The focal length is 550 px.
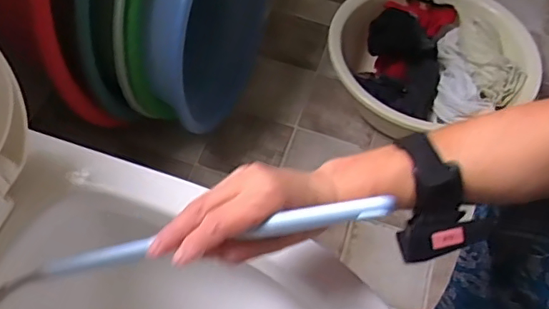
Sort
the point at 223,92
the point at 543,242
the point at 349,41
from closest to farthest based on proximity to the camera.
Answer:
the point at 543,242
the point at 223,92
the point at 349,41

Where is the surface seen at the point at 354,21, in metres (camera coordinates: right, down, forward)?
(0.161, -0.268, 1.141)

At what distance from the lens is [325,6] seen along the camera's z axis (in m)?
1.304

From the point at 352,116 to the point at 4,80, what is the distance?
741 mm

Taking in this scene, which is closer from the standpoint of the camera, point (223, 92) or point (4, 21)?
point (4, 21)

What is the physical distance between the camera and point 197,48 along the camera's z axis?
923mm

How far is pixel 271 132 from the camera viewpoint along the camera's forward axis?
1.088m

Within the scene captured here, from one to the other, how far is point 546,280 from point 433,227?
14.7 centimetres

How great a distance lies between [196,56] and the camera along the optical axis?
92.3cm

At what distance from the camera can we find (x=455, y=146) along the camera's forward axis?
0.430m

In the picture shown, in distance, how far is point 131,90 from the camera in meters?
0.863

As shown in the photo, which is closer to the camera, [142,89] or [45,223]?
[45,223]

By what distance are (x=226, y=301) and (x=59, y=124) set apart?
541mm

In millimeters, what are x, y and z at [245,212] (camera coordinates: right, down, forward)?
(-20, 41, 380)

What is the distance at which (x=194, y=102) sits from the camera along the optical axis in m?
0.934

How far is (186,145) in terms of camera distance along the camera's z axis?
3.476ft

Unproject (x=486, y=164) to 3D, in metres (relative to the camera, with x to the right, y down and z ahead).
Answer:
(0.158, 0.008, 0.419)

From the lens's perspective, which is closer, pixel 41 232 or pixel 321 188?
pixel 321 188

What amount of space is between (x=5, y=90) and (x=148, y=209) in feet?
0.545

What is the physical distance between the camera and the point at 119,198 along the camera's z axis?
52.9 cm

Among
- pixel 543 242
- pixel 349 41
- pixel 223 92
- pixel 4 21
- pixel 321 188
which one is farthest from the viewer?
pixel 349 41

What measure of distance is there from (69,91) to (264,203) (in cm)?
56.0

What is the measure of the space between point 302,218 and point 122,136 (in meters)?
0.720
